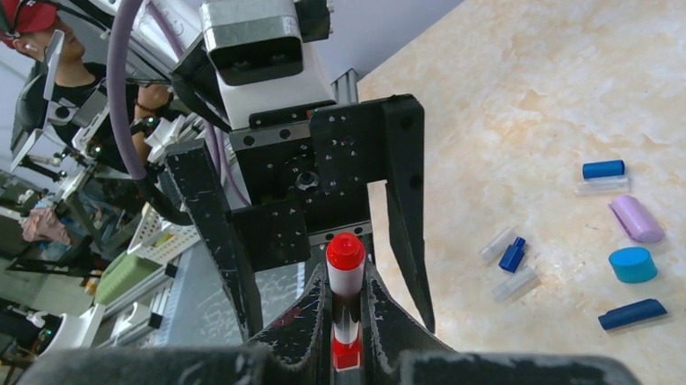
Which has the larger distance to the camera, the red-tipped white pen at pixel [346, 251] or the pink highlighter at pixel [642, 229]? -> The pink highlighter
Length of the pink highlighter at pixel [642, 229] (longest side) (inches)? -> 1.7 in
